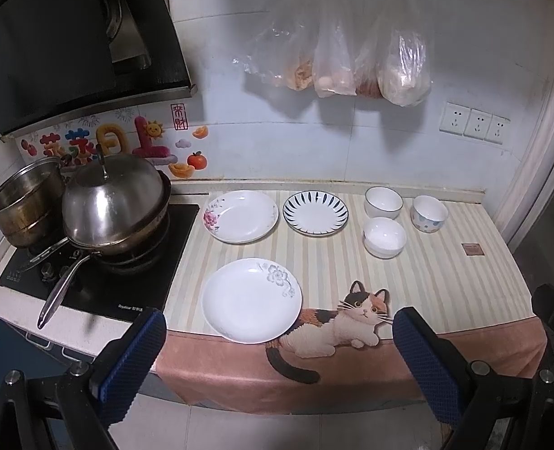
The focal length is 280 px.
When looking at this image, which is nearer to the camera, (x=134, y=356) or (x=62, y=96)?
(x=134, y=356)

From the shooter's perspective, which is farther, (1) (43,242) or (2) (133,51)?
(1) (43,242)

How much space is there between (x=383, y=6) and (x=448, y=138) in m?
0.43

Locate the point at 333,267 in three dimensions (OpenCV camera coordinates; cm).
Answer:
(13.6, 10.2, 65.0)

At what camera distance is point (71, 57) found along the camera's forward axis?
356 mm

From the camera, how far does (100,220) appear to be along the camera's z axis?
505 millimetres

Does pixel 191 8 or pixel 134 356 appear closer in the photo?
pixel 134 356

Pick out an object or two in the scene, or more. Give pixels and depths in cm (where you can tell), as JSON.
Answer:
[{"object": "steel pot", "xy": [25, 206]}, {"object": "striped cloth", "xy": [434, 278], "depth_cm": 61.2}, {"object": "stove", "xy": [150, 283], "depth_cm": 61.2}, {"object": "grey flower", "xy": [251, 300], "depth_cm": 58.8}, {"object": "plain white bowl", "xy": [385, 236], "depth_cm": 66.9}, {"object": "dotted bowl", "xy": [430, 214], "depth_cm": 73.7}]

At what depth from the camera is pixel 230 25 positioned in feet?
1.69

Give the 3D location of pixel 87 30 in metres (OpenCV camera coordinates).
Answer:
(-0.346, -0.357, 0.323)

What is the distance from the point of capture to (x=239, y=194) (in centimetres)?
84.0

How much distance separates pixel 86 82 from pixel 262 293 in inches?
23.19

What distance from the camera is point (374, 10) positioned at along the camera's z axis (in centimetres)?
44.4

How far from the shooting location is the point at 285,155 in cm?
77.5

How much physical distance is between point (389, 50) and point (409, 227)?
1.607 ft

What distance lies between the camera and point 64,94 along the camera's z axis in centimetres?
41.4

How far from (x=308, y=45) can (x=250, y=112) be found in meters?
0.25

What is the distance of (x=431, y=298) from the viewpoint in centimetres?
57.2
